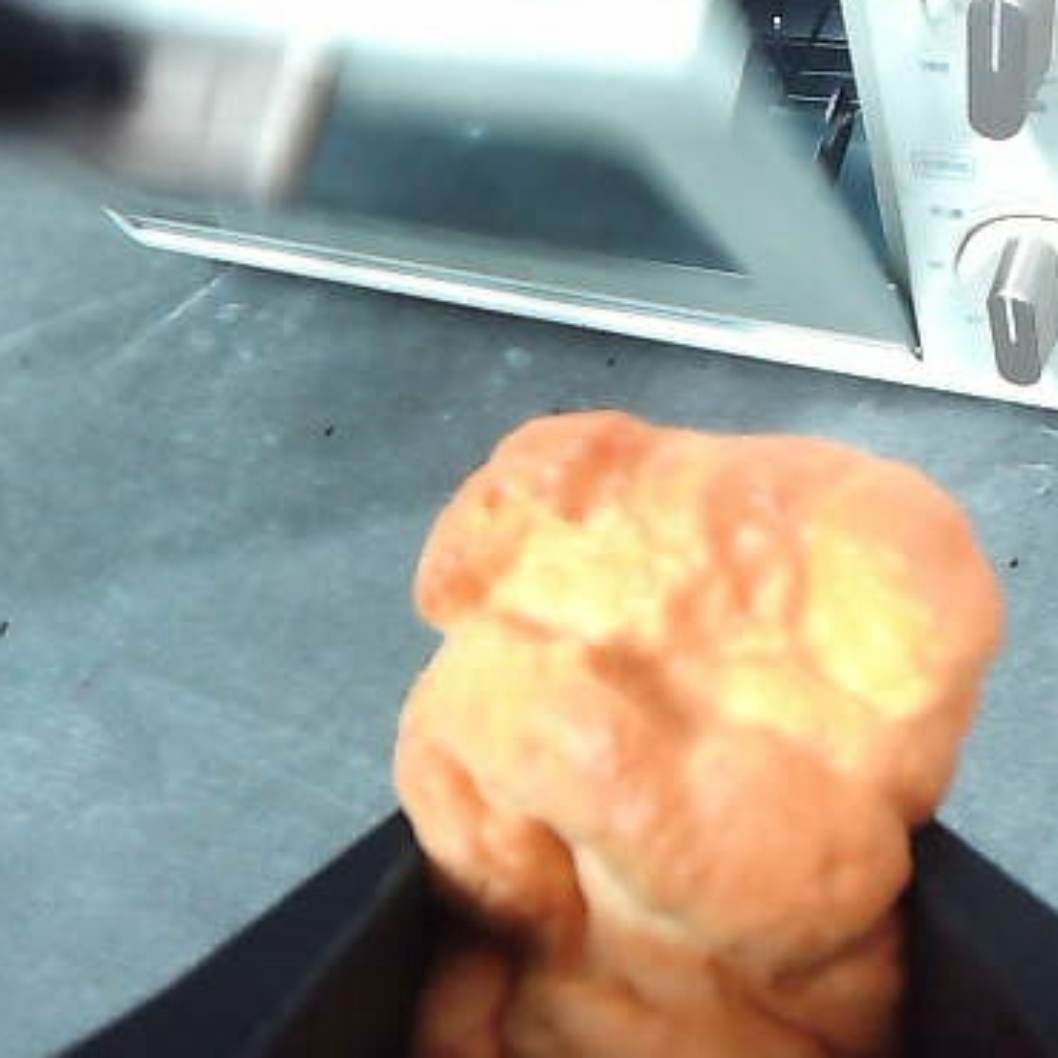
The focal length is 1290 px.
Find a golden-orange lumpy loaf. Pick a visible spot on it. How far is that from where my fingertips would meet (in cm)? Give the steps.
Where the fingertips would meet: pixel (661, 836), depth ≈ 12.3 cm
Golden-orange lumpy loaf: pixel (689, 715), depth ≈ 9.3 cm
Ahead = object depth - fingertip depth = 9.3 - 12.3 = -3.0 cm
Right of the fingertips ≈ 0.2 cm
Down from the fingertips ≈ -1.6 cm
Total distance = √(ahead² + right² + down²) = √((-3.0)² + 0.2² + (-1.6)²) = 3.4 cm
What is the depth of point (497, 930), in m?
0.10
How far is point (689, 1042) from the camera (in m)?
0.09
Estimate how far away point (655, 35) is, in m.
0.24
